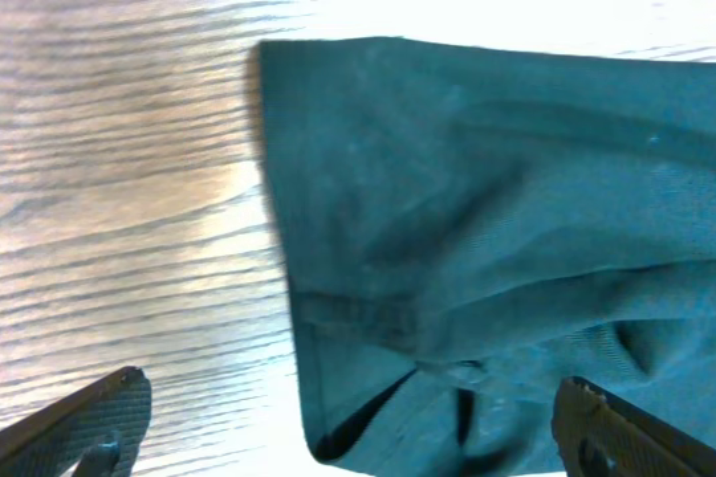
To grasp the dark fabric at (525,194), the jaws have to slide right.
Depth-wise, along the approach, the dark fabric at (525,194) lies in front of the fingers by 9.4 cm.
